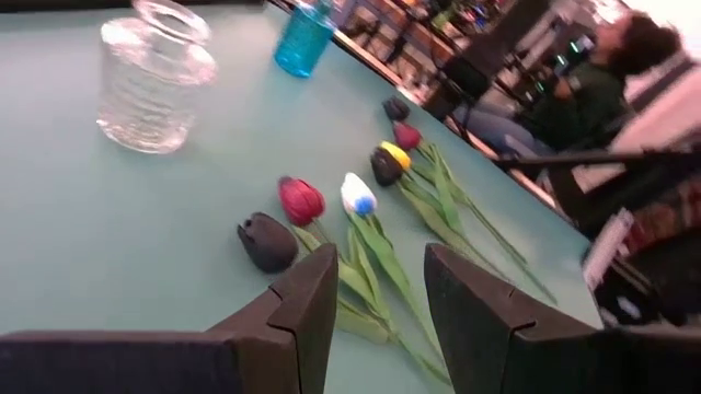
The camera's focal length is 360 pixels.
Taking horizontal pixel position as a number rising toward the right, does the yellow tulip at pixel (395, 151) score lower than the black tulip at pixel (268, 241)?
No
Printing this photo line by line beginning at the top, would the yellow tulip at pixel (395, 151) start printing earlier than the black tulip at pixel (268, 241)?
Yes
Would pushing the yellow tulip at pixel (395, 151) to the right, as seen from the camera, move it toward the black tulip at pixel (268, 241)?
No
